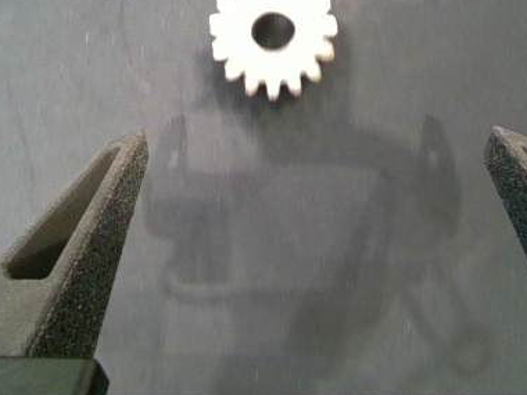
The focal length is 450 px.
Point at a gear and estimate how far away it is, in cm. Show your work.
Pixel: (283, 17)
Edges: (215, 38), (334, 19)
Span in pixels = sqrt((334 - 215)**2 + (38 - 19)**2) = 121 px
Physical span ~ 4.0 cm
Distance from the camera = focal length * physical span / span in pixels = 450 * 4.0 / 121 = 14.9 cm
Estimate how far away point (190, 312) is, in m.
0.205
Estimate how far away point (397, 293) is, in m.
0.199
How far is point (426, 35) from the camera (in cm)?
17.2
